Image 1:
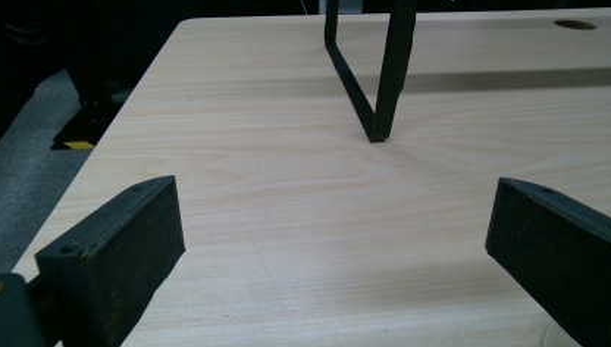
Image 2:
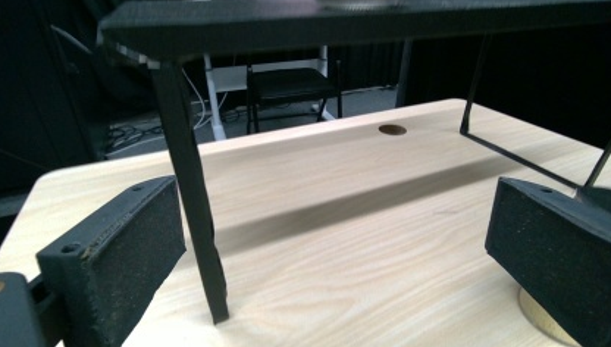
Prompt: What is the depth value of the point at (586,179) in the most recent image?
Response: 425 mm.

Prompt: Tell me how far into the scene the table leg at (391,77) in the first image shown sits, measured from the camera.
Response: 187 mm.

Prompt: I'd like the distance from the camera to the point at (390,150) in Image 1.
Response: 214 mm.

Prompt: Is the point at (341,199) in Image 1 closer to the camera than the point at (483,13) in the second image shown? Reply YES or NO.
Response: YES.

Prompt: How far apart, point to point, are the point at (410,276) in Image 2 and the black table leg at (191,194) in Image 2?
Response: 210 mm.

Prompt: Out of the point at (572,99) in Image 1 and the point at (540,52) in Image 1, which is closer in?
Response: The point at (572,99) in Image 1.

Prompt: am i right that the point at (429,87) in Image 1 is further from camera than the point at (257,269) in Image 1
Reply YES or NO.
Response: YES.

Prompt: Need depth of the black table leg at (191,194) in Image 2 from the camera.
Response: 187 mm.

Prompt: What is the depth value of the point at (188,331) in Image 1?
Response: 124 mm.

